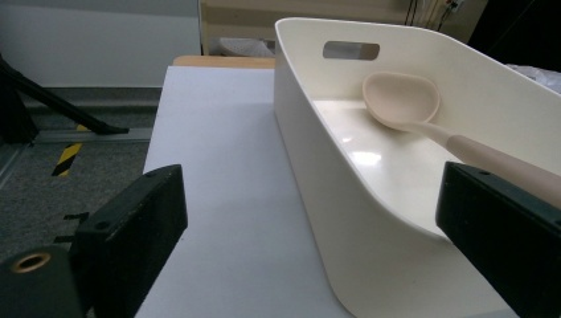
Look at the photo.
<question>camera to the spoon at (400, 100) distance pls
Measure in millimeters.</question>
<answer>roughly 331 mm</answer>
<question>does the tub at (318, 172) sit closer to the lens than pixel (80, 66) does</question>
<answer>yes</answer>
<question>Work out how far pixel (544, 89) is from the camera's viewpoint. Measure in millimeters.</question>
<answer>roughly 227 mm</answer>
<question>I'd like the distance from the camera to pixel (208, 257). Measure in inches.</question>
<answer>roughly 7.3 in</answer>
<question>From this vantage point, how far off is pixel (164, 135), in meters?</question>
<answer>roughly 0.277 m</answer>
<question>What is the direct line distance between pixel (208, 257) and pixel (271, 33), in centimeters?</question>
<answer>roughly 139.5 cm</answer>
